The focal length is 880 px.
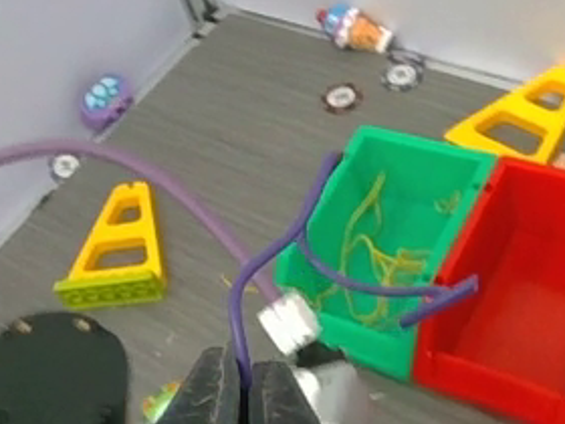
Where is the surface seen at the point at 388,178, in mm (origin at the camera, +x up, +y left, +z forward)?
(27, -87, 732)

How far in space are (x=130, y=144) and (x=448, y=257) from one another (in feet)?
1.38

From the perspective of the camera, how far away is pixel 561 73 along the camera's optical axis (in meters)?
0.79

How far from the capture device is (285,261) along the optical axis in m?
0.67

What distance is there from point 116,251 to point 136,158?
0.458ft

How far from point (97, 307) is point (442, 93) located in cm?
38.2

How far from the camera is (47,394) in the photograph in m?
0.30

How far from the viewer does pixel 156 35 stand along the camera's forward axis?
104.9 cm

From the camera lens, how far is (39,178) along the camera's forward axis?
0.94 m

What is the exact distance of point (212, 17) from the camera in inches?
41.26

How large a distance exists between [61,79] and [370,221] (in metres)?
0.42

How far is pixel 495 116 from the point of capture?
0.79 m

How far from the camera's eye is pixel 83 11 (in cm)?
95.4

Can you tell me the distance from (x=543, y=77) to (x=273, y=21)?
32.6 centimetres

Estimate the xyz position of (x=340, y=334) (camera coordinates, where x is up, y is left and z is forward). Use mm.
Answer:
(-92, -43, 652)

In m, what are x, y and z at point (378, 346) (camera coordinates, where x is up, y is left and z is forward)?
(-0.099, -0.069, 0.635)

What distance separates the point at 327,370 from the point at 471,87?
572mm

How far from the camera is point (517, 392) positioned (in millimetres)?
581
